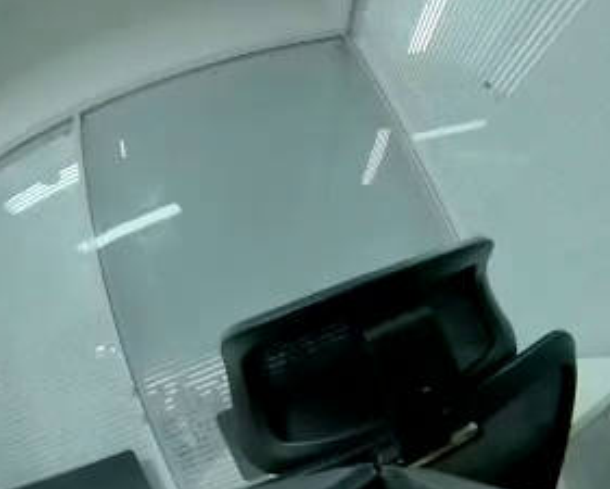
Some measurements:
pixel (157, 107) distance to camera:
1.42 m
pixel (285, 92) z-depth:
1.45 m
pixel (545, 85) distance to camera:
0.66 m
